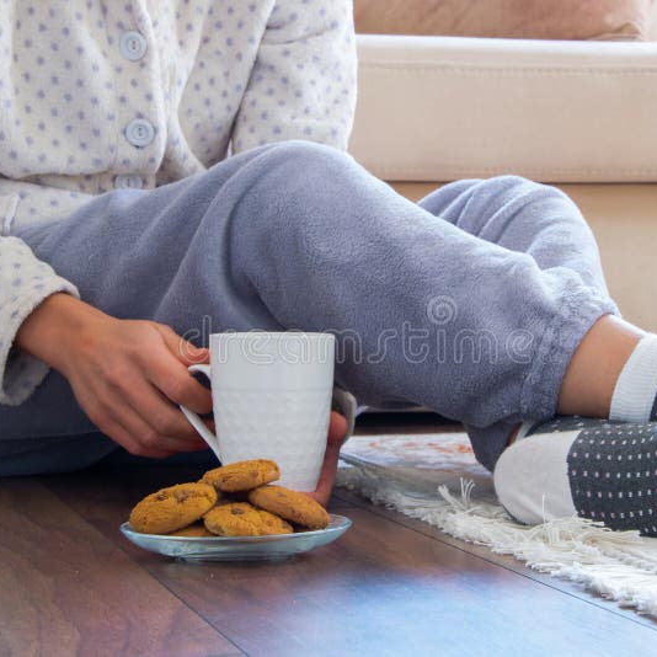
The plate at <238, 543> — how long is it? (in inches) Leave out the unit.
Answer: 5.8
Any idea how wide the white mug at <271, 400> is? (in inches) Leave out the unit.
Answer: 4.5
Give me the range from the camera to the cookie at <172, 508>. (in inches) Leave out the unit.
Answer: 45.9
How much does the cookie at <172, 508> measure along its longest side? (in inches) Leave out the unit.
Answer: 2.3
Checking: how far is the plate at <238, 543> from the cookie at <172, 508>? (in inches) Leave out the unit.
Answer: 1.9
